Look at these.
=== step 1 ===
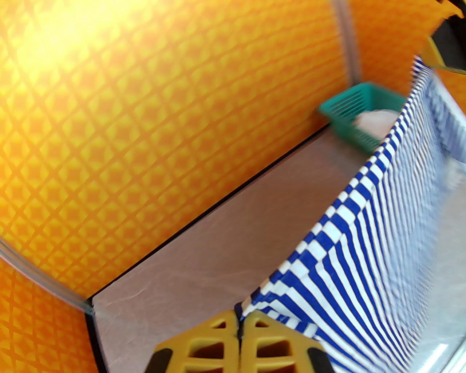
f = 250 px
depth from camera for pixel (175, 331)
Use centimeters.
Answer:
47.7
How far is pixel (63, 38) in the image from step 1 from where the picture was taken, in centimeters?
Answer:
28.3
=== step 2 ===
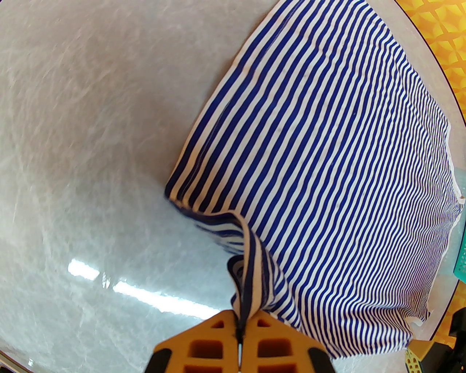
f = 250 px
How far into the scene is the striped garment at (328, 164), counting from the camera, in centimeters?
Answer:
19.4
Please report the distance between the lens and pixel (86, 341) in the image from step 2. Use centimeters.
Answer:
13.8
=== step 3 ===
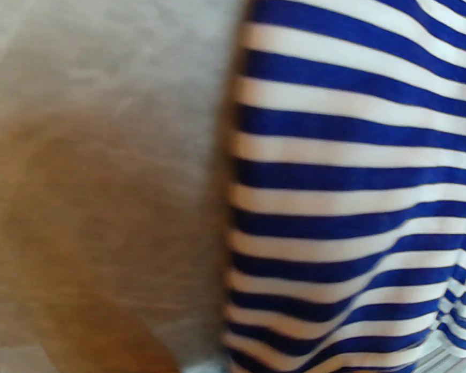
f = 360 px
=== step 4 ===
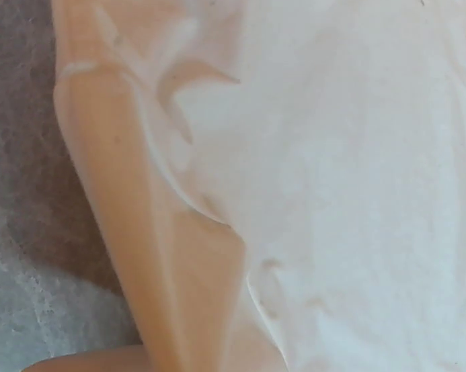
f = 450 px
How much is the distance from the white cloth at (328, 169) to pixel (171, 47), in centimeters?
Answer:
12.3
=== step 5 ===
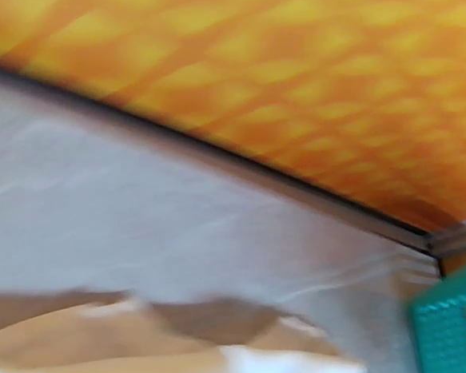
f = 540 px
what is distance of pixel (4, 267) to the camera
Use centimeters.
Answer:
21.8
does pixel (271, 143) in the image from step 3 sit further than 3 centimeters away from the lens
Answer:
yes
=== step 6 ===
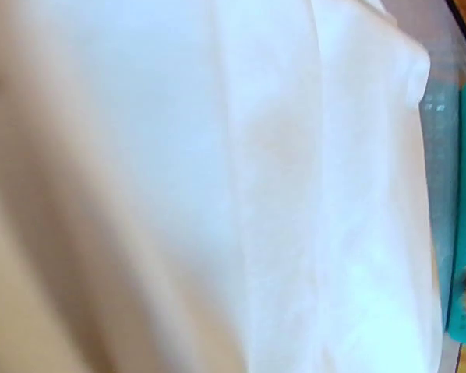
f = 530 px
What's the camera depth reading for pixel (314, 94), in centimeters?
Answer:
18.1
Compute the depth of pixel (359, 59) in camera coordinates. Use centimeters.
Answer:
22.1
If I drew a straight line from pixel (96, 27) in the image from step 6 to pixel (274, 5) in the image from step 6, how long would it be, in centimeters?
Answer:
7.7
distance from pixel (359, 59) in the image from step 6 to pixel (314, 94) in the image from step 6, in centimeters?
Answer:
5.4
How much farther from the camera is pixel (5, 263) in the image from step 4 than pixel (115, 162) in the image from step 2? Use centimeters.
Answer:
5.2
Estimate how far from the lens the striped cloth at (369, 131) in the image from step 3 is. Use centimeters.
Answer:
6.6
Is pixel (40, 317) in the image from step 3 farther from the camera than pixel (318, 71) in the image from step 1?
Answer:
no
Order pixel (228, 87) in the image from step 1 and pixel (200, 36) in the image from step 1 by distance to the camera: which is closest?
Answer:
pixel (200, 36) in the image from step 1
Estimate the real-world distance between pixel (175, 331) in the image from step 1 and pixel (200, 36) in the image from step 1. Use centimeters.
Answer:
65.2
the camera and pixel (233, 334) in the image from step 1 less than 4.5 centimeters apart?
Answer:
no
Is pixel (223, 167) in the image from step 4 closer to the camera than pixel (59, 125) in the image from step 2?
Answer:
no
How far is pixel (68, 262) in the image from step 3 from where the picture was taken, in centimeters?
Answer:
6.2
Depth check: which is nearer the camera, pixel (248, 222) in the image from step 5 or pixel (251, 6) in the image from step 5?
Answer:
pixel (251, 6) in the image from step 5
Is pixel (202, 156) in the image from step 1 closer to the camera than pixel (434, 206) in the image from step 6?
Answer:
no
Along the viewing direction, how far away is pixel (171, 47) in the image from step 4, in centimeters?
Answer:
23.1
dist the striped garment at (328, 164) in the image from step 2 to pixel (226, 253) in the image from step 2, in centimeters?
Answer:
11.1
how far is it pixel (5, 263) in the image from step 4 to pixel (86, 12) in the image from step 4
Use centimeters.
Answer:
12.8
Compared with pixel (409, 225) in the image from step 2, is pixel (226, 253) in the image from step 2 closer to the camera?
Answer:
yes
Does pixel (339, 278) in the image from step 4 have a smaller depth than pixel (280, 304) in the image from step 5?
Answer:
yes
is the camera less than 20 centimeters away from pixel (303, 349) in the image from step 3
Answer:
yes
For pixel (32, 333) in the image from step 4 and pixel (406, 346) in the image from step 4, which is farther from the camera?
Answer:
pixel (406, 346) in the image from step 4
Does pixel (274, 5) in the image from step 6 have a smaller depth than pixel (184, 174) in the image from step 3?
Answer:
no
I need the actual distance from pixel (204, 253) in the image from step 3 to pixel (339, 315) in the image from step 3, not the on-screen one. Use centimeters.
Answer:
3.5
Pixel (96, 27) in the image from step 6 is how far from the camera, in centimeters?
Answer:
9.6
